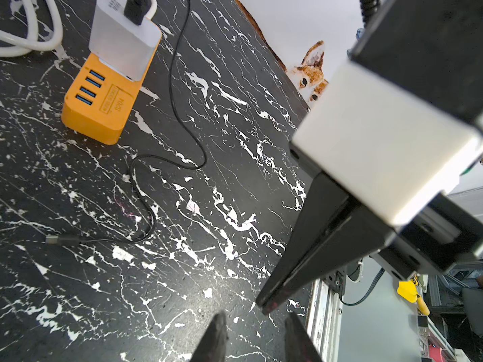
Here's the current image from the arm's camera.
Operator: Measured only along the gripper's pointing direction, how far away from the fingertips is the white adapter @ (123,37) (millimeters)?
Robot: around 185 mm
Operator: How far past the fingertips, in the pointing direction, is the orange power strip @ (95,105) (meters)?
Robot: around 0.165 m
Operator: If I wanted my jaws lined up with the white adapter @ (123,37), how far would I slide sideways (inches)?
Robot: left 4.8 in
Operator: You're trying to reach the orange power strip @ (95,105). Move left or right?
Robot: left
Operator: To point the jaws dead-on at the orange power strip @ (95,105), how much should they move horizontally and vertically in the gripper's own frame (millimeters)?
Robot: left 153 mm; up 64 mm
